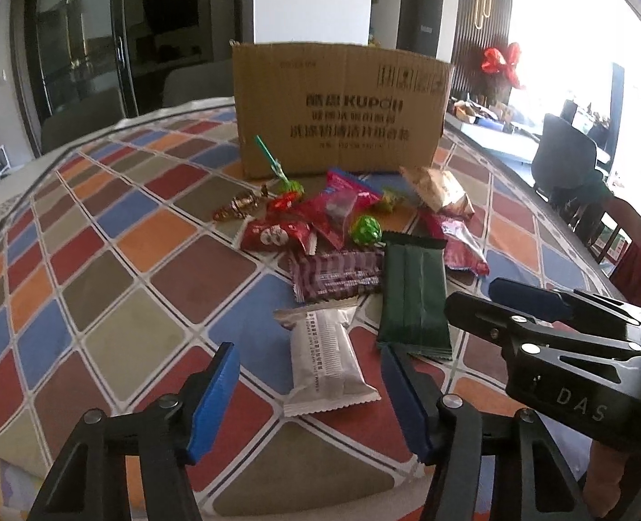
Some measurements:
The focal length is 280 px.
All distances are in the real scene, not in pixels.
| line length pixel <113, 441> to pixel <143, 101> | 370.6 cm |
| pixel <297, 456> camera depth | 11.3 cm |
| viewer distance to pixel <472, 184> | 33.1 cm |
| spatial distance pixel <297, 456> to pixel <496, 127> | 275.7 cm |
| pixel <140, 407> distance from viewpoint | 12.2 cm |
| depth at pixel <113, 441> | 5.0 cm |
| pixel <143, 101> vs pixel <90, 185> depth delta | 212.0 cm |
